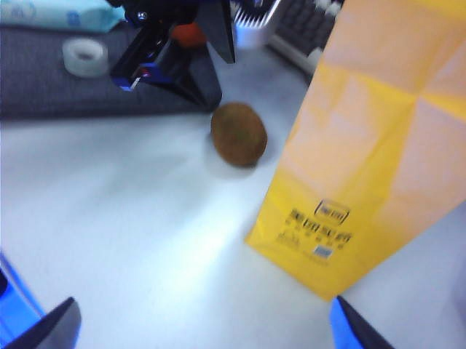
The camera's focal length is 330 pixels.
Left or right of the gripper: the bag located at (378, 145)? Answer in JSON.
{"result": "right"}
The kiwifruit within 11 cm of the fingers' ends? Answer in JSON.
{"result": false}
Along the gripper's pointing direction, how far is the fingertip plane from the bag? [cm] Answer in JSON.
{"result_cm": 9.3}
